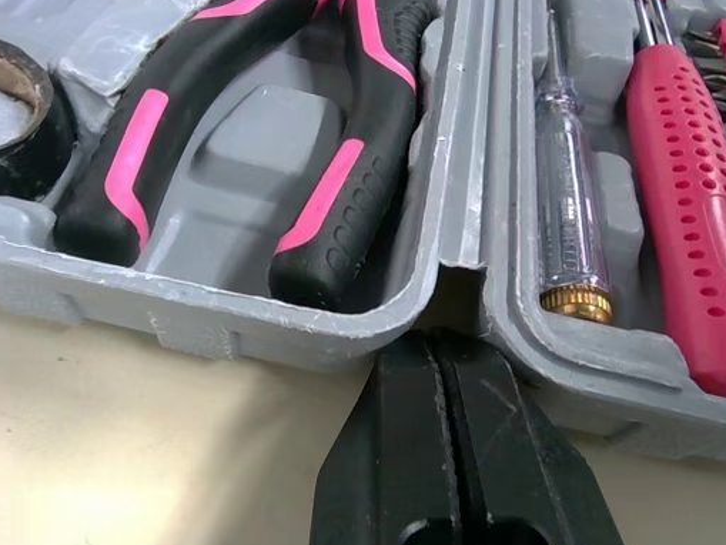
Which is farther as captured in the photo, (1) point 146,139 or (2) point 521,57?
(2) point 521,57

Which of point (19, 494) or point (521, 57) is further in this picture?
point (521, 57)

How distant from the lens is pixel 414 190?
0.10 meters

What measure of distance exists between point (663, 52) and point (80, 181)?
0.14 meters

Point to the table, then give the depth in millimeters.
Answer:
(91, 508), 82 millimeters

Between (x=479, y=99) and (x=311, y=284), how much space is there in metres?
0.06

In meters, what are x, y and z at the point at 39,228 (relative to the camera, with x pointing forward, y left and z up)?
(0.082, 0.047, 0.006)

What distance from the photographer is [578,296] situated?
0.09m

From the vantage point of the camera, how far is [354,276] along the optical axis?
0.09m

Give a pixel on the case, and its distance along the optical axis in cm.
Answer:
(206, 327), 7.8 cm

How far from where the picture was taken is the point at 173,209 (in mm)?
104

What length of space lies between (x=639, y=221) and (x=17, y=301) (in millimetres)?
110

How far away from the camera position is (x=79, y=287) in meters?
0.07

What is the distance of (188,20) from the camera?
0.12 m

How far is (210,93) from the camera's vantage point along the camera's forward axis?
0.11 m

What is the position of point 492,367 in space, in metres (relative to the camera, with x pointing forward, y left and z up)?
(0.077, -0.018, -0.013)

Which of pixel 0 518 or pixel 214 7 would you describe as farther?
pixel 214 7

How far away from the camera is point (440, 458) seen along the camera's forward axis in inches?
2.39

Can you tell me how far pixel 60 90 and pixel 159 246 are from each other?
3.4cm
